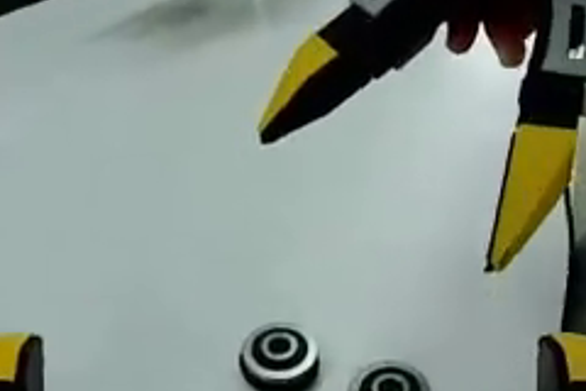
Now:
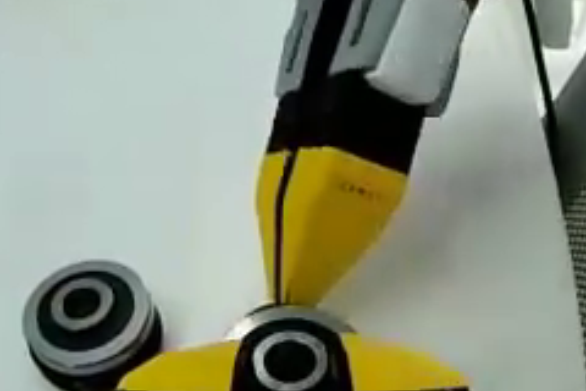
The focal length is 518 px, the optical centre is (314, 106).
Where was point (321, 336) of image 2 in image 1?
[407, 374]
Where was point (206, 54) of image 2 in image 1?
[346, 167]
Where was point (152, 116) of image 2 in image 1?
[309, 217]
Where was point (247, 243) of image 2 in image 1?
[370, 316]
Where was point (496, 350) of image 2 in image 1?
out of view
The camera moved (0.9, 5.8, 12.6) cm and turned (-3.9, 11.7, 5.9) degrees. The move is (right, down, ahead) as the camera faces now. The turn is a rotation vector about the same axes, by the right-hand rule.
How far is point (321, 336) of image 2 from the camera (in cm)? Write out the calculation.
Match in image 1: (407, 374)
Lens distortion: too large to triangulate
Depth by eye ≈ 13.0 cm
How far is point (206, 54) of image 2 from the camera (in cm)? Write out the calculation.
Match in image 1: (346, 167)
Lens distortion: small
Without the rotation = (346, 167) rotated by (3.9, -11.7, -5.9) degrees = (244, 134)
Shift in y = 134 - 54 = 80 px
Pixels from centre = 134 - 106 = 28 px
Depth = (focal length * move down - pixels from centre * move ahead) / shift = (518 * 5.8 - 28 * 12.6) / 80 = (3004.4 - 352.8) / 80 = 2651.6 / 80 = 33.1 cm
